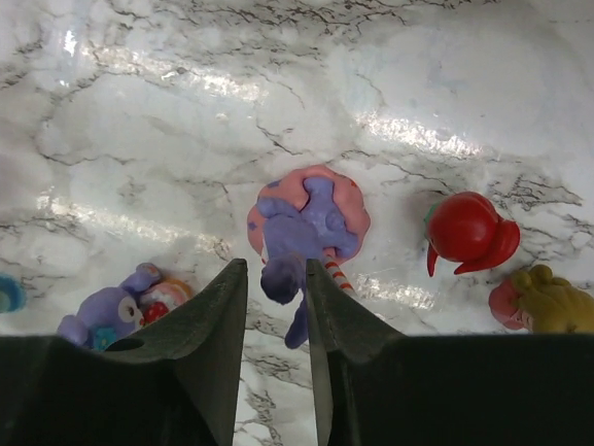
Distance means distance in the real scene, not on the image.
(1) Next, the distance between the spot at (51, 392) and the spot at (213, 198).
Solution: 7.8 inches
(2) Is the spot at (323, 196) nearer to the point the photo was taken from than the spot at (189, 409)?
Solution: no
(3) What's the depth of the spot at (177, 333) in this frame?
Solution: 3.3 inches
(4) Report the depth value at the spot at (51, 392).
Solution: 1.4 inches
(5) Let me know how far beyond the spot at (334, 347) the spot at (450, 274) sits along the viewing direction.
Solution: 6.4 inches
